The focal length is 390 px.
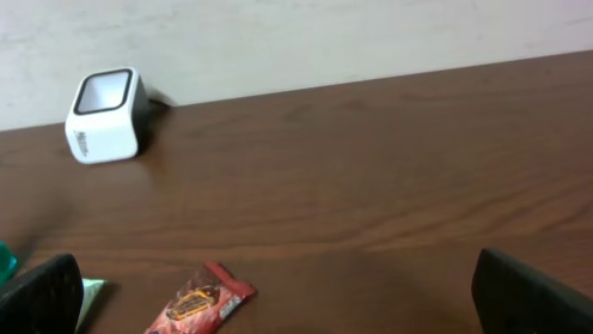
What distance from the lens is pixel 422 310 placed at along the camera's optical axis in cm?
27.3

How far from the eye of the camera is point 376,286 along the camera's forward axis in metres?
0.294

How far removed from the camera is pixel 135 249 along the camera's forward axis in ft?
1.158

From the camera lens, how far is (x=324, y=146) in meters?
0.465

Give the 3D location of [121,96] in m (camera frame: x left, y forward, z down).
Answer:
(0.224, 0.478, -0.090)

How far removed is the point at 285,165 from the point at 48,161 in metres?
0.341

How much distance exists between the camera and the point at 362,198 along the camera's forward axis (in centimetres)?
37.9

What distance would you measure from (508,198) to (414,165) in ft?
0.300

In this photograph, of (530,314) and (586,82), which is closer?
(530,314)

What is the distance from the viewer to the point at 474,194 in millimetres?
366

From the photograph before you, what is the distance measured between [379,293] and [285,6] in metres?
0.414

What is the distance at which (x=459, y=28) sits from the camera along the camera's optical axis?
575 mm

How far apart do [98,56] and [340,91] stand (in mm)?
370

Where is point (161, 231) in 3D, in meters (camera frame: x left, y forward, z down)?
(0.130, 0.369, 0.062)

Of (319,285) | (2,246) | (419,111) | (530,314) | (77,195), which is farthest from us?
(419,111)

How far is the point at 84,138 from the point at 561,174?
0.515m

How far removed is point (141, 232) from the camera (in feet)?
1.218

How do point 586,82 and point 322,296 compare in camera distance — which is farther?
point 586,82

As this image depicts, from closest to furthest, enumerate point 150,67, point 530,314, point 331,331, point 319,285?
1. point 530,314
2. point 331,331
3. point 319,285
4. point 150,67

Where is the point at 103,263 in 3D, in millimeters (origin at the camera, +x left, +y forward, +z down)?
(174, 343, 87)

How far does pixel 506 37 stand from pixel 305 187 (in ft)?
1.360

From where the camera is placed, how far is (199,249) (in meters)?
0.344

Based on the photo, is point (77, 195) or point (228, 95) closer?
point (77, 195)
